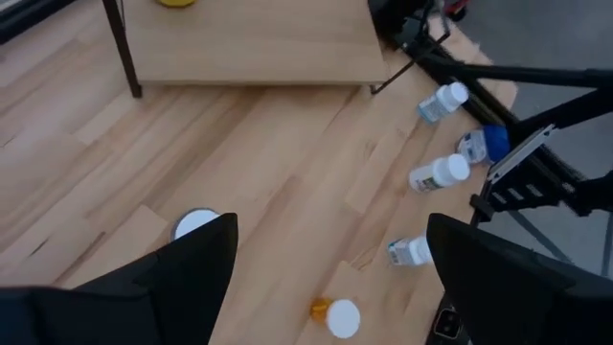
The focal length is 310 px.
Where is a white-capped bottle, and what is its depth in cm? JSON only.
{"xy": [437, 106], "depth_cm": 58.8}
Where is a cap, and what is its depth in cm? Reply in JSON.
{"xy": [343, 312], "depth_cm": 39.2}
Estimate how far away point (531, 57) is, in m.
2.442
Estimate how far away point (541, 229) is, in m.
2.010
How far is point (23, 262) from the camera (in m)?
0.336
